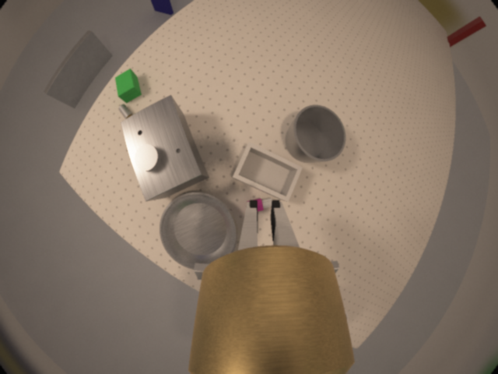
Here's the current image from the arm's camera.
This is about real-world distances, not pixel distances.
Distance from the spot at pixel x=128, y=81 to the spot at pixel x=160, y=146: 0.158 metres
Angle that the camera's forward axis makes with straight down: 5 deg
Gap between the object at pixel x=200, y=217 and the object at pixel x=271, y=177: 0.035 metres
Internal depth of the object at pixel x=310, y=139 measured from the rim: 0.055 metres
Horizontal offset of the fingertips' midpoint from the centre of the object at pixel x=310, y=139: 0.127 metres
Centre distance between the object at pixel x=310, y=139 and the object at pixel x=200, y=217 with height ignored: 0.214 metres
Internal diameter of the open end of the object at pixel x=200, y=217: 0.109 metres
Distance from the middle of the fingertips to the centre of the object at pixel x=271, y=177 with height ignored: 0.043 metres
